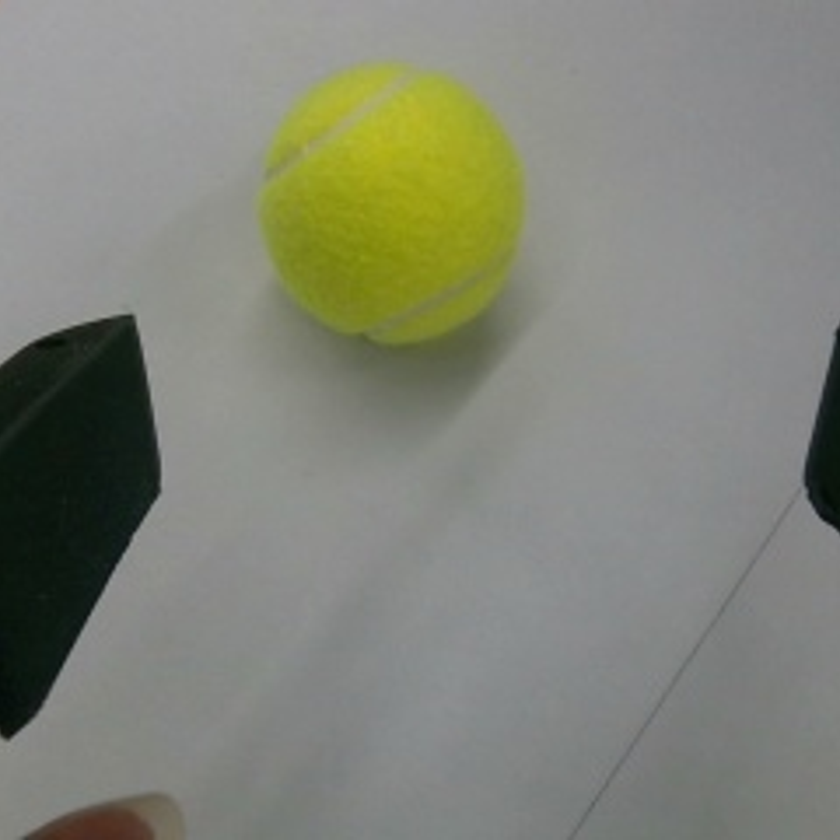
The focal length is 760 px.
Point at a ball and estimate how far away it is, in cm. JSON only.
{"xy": [393, 201], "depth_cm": 16.2}
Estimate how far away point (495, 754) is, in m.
0.171
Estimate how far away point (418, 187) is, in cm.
16.3
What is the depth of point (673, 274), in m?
0.233
